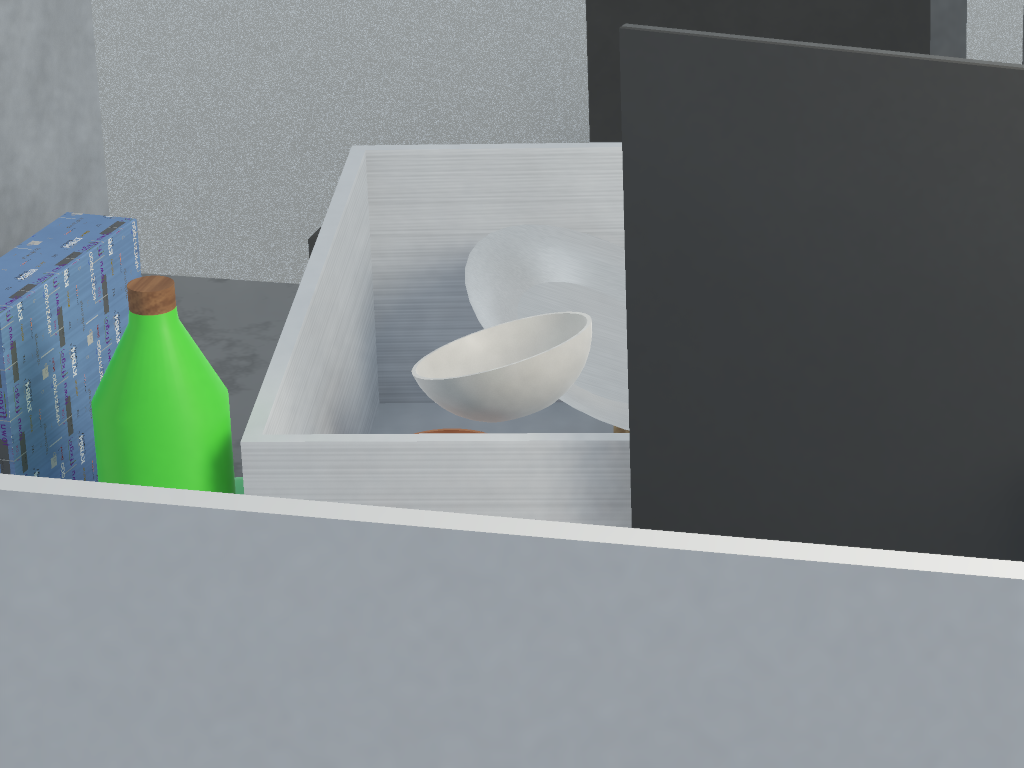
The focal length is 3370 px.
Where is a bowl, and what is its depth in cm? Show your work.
Pixel: (513, 383)
Endpoints: (429, 397), (590, 343)
Size in pixels = √((590 − 429)² + (397 − 343)²) = 170 px
Actual size ≈ 12.0 cm
Depth = focal length × actual size / size in pixels = 3370 × 12.0 / 170 = 237.9 cm
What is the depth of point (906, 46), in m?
5.37
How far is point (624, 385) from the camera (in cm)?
254.3
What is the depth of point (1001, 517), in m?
1.98
